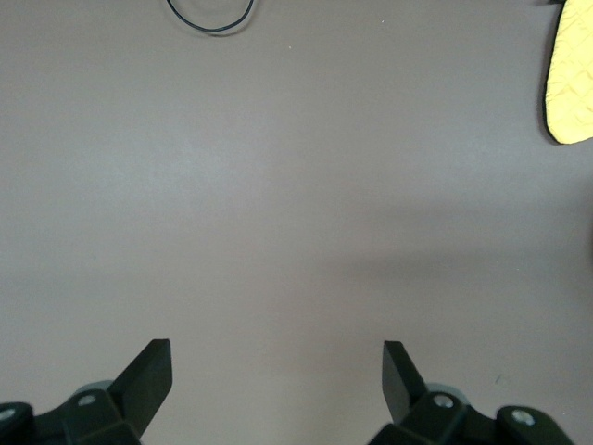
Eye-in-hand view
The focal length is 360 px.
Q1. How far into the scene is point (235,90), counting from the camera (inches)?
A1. around 23.3 in

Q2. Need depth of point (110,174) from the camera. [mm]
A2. around 609 mm

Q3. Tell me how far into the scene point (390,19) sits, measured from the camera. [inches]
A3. around 22.8 in

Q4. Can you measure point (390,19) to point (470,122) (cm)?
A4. around 21.4 cm

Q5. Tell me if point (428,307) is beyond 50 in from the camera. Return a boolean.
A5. false

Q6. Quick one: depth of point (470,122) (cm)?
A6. around 59.6 cm

